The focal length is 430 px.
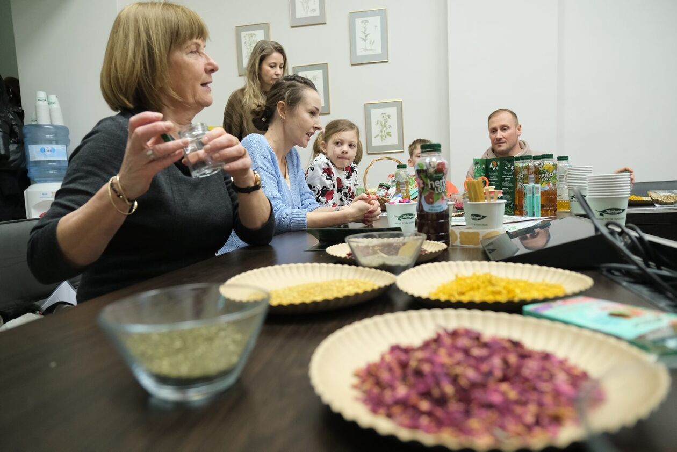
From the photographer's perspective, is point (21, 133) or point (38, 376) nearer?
point (38, 376)

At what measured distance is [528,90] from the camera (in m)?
3.63

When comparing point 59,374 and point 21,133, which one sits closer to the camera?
point 59,374

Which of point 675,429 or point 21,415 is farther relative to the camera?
point 21,415

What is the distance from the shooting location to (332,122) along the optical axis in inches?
131

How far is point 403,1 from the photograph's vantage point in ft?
12.6

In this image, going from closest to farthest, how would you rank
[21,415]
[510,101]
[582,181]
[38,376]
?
[21,415] → [38,376] → [582,181] → [510,101]

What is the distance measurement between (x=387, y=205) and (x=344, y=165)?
1.93 m

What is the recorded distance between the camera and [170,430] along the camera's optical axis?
339 millimetres

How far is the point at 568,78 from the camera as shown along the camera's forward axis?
3.64 metres

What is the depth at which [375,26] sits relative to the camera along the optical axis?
3.90 m

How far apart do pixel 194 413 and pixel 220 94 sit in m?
4.34

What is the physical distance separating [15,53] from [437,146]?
587cm

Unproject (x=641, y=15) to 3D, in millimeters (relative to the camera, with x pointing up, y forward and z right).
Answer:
(1742, 3541, 2508)

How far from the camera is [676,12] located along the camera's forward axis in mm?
3494

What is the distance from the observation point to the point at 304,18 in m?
4.00

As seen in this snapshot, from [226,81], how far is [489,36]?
2491 mm

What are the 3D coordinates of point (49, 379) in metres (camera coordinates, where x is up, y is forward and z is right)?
(-0.16, 0.44, -0.30)

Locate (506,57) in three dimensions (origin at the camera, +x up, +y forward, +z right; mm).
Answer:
(1427, 3635, 1425)

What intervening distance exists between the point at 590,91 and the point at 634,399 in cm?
411

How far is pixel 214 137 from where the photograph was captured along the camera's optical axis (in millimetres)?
955

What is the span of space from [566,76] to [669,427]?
400 centimetres

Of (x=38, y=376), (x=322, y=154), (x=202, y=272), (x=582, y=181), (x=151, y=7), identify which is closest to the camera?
(x=38, y=376)
